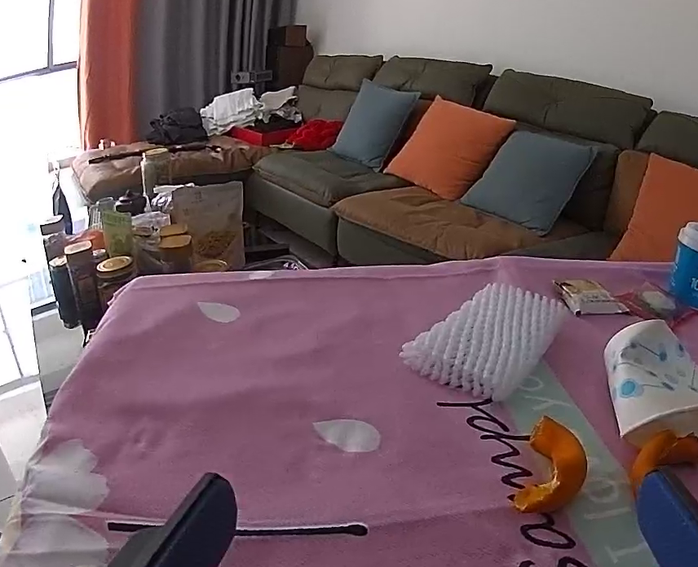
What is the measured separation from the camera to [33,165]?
3662mm

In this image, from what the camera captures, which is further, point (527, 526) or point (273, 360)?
point (273, 360)

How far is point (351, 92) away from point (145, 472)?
8.861 ft

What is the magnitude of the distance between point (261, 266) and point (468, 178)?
39.72 inches

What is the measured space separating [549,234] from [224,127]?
6.846 feet

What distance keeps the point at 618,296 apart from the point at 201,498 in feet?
1.409

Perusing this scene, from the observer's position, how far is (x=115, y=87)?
3.116 m

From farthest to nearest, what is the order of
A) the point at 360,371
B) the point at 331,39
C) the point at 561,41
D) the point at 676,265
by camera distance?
1. the point at 331,39
2. the point at 561,41
3. the point at 676,265
4. the point at 360,371

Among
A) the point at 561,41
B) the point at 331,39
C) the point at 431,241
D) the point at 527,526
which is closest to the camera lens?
the point at 527,526

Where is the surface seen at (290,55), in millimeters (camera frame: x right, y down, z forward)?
(-474, -1656, 3386)

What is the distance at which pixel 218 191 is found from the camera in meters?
1.127

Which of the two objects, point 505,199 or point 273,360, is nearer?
point 273,360

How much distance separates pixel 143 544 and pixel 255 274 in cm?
37.4

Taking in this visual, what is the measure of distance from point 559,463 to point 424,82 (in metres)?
2.330

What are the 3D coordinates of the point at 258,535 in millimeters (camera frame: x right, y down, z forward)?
(-45, 111, 203)

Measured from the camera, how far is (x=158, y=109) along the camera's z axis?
11.078 ft

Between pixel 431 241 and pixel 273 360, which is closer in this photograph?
pixel 273 360

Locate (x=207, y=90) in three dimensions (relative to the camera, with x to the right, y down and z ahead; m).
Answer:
(-1.106, -1.455, 3.506)

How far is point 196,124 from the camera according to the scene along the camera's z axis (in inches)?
111.26

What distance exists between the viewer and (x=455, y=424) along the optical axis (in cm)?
27.6

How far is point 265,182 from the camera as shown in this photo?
7.689ft

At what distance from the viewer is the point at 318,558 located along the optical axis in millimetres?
193

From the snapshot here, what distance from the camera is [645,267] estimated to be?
48.5 cm
